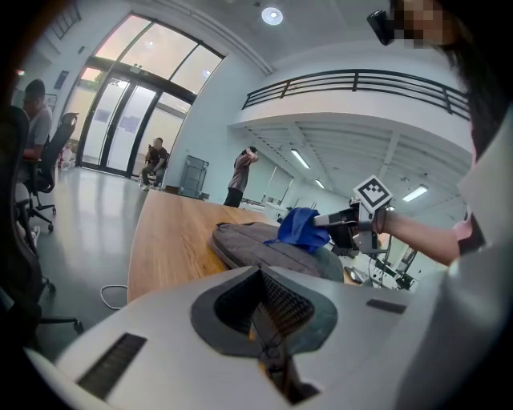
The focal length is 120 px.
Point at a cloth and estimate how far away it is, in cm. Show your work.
Location: (298, 227)
Endpoints: (280, 224), (329, 235)
Apparent span = sqrt((329 - 280)^2 + (235 - 224)^2) = 50 px
Actual span ≈ 12.4 cm
Depth = focal length * actual span / apparent span = 120 * 12.4 / 50 = 29.8 cm
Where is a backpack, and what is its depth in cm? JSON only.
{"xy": [252, 244], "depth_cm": 28.8}
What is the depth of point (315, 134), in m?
2.380
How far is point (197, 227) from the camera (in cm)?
45.9
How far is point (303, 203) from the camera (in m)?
5.893
